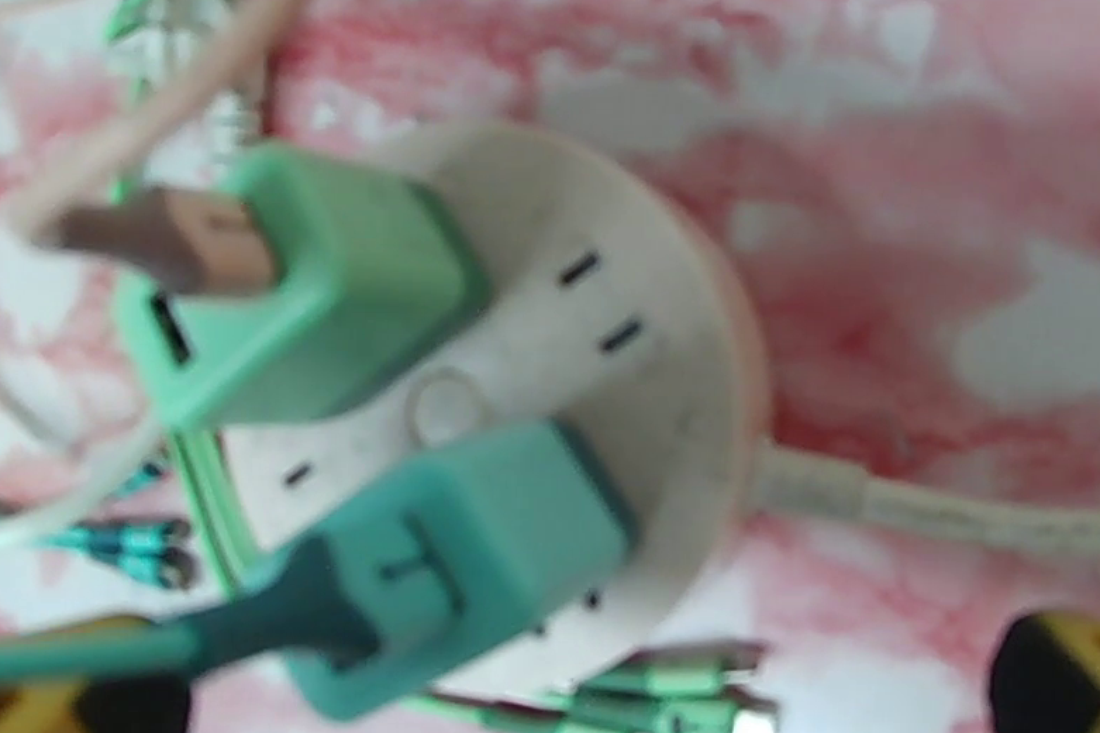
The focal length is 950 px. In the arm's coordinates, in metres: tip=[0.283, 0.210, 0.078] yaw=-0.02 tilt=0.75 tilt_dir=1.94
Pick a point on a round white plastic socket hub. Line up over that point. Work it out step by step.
Round white plastic socket hub: pixel (710, 340)
Spot straight below the gripper: (747, 585)
Offset right in the image ≈ 0.000 m
Offset up in the image ≈ 0.043 m
Image right, in the arm's axes = (cos(yaw), sin(yaw)) = (cos(-0.02), sin(-0.02)) = (1.000, -0.020)
Image up, in the arm's axes = (-sin(yaw), cos(yaw)) = (0.020, 1.000)
Move = offset right · image right + offset up · image up = 0.000 · (1.000, -0.020) + 0.043 · (0.020, 1.000) = (0.001, 0.043) m
Goal = tip + move = (0.283, 0.210) + (0.001, 0.043) = (0.284, 0.253) m
Distance to move = √(0.001² + 0.043²) = 0.043 m
Lined up already (within 0.02 m)? 0.043 ≥ 0.02, so no
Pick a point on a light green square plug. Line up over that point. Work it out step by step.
Light green square plug: pixel (323, 312)
Spot straight below the gripper: (747, 585)
Offset right in the image ≈ -0.040 m
Offset up in the image ≈ 0.044 m
Image right, in the arm's axes = (cos(yaw), sin(yaw)) = (cos(-0.02), sin(-0.02)) = (1.000, -0.020)
Image up, in the arm's axes = (-sin(yaw), cos(yaw)) = (0.020, 1.000)
Move = offset right · image right + offset up · image up = -0.040 · (1.000, -0.020) + 0.044 · (0.020, 1.000) = (-0.039, 0.045) m
Goal = tip + move = (0.283, 0.210) + (-0.039, 0.045) = (0.244, 0.255) m
Distance to move = √((-0.039)² + 0.045²) = 0.060 m
Lined up already (within 0.02 m)? 0.060 ≥ 0.02, so no
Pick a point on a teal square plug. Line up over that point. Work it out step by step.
Teal square plug: pixel (464, 565)
Spot straight below the gripper: (747, 585)
Offset right in the image ≈ -0.019 m
Offset up in the image ≈ 0.014 m
Image right, in the arm's axes = (cos(yaw), sin(yaw)) = (cos(-0.02), sin(-0.02)) = (1.000, -0.020)
Image up, in the arm's axes = (-sin(yaw), cos(yaw)) = (0.020, 1.000)
Move = offset right · image right + offset up · image up = -0.019 · (1.000, -0.020) + 0.014 · (0.020, 1.000) = (-0.019, 0.014) m
Goal = tip + move = (0.283, 0.210) + (-0.019, 0.014) = (0.264, 0.224) m
Distance to move = √((-0.019)² + 0.014²) = 0.024 m
Lined up already (within 0.02 m)? 0.024 ≥ 0.02, so no
